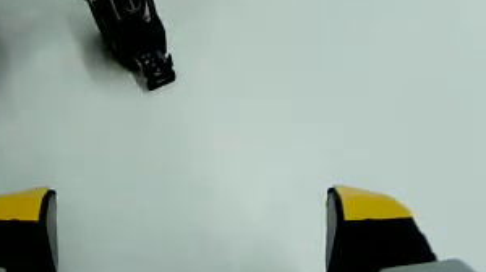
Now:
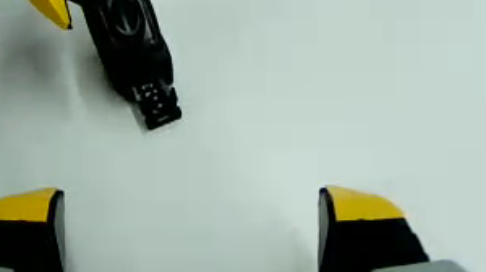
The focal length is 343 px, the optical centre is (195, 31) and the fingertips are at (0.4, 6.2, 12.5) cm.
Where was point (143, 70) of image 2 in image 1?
[141, 43]
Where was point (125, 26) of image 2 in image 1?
[131, 5]
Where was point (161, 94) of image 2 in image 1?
[159, 61]
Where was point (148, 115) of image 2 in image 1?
[149, 77]
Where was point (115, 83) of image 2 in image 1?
[117, 54]
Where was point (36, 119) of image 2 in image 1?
[48, 90]
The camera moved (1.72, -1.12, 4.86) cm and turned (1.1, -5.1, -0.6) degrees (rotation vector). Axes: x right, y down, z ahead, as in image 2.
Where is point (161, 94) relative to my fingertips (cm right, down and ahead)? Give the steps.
Match in image 1: (159, 61)
Lens distortion: small
Without the rotation = (159, 61) rotated by (-1.1, 5.1, 0.6) degrees = (189, 67)
Shift in x = 189 − 161 = 28 px
Pixels from centre = 189 − 195 = -6 px
Depth = (focal length × move right − pixels from centre × move ahead) ÷ shift = (343 × 1.72 − (-6) × 4.86) ÷ 28 = (589.96 − (-29.16)) ÷ 28 = 619.12 ÷ 28 = 22.1 cm
Right of the camera = (x − centre x) × depth ÷ focal length = (161 − 195) × 22.1 ÷ 343 = -2.2 cm
Down from the camera = (y − centre y) × depth ÷ focal length = (94 − 31) × 22.1 ÷ 343 = 4.1 cm
From the fingertips = (right, down, depth) − fingertips = (-2.2, 4.1, 22.1) − (0.4, 6.2, 12.5) = (-2.6, -2.1, 9.6) cm
Between the fingers? no
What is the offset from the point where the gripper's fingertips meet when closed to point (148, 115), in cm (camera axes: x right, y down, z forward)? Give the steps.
Match in image 1: (149, 77)
Lens distortion: small
Without the rotation = (149, 77) rotated by (-1.1, 5.1, 0.6) degrees = (179, 83)
Shift in y = 83 − 115 = -32 px
Pixels from centre = 83 − 31 = 52 px
Depth = (focal length × move down − pixels from centre × move ahead) ÷ shift = (343 × (-1.12) − 52 × 4.86) ÷ (-32) = (-384.16 − 252.72) ÷ (-32) = -636.88 ÷ (-32) = 19.9 cm
Right of the camera = (x − centre x) × depth ÷ focal length = (148 − 195) × 19.9 ÷ 343 = -2.7 cm
Down from the camera = (y − centre y) × depth ÷ focal length = (115 − 31) × 19.9 ÷ 343 = 4.9 cm
From the fingertips = (right, down, depth) − fingertips = (-2.7, 4.9, 19.9) − (0.4, 6.2, 12.5) = (-3.1, -1.3, 7.4) cm
Between the fingers? no
